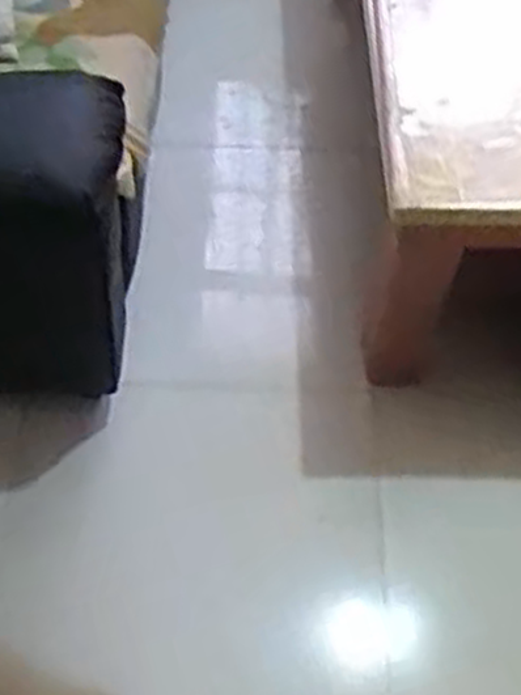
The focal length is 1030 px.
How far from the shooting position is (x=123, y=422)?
172.6 cm

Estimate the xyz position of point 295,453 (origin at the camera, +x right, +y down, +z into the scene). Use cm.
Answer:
(5.8, 18.0, 173.6)

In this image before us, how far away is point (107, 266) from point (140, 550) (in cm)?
49.3

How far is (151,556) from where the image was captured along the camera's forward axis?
1.69 meters

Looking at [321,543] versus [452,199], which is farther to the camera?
[321,543]

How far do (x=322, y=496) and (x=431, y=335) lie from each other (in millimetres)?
319

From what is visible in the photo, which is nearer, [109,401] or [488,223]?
[488,223]

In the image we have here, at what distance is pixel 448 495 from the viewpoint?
167.6 cm

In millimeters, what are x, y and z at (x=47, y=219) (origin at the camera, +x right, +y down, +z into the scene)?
(-294, -177, 1422)

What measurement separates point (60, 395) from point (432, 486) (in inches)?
24.57

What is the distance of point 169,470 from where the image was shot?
1.73m

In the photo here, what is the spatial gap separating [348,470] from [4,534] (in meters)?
0.57

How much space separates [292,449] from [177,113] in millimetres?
746

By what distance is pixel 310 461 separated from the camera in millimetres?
1728

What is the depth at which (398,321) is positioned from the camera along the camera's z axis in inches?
67.04

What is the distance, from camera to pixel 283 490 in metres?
1.72

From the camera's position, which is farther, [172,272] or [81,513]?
[172,272]

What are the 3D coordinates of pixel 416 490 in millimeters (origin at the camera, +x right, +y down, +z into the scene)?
(256, 234, 1689)

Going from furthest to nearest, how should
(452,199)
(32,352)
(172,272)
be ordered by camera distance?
(172,272)
(32,352)
(452,199)

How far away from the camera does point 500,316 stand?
164.0 cm

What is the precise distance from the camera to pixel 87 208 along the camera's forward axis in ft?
4.63

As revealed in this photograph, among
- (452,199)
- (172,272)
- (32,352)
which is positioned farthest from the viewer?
(172,272)

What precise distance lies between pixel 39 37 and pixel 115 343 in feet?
1.61
